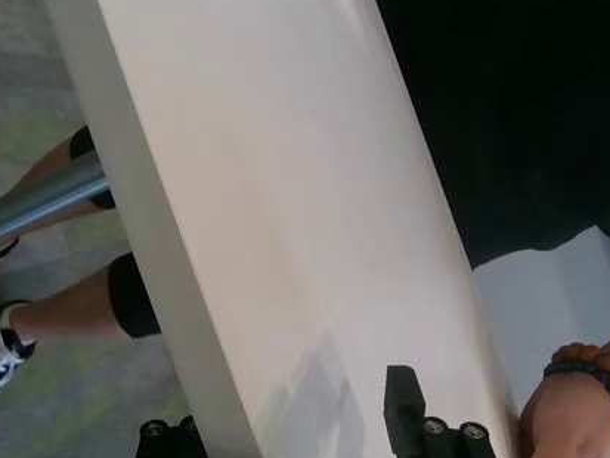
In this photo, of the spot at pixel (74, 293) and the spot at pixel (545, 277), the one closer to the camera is the spot at pixel (74, 293).
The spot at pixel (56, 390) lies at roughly 1.06 m from the camera.
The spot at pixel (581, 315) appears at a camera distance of 1.28 m.
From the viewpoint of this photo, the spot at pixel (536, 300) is 1.31 m away.
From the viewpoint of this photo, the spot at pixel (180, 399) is 1.37 m away.
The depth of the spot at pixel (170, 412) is 1.33 m.
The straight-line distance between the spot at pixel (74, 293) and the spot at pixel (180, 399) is 0.60 m.
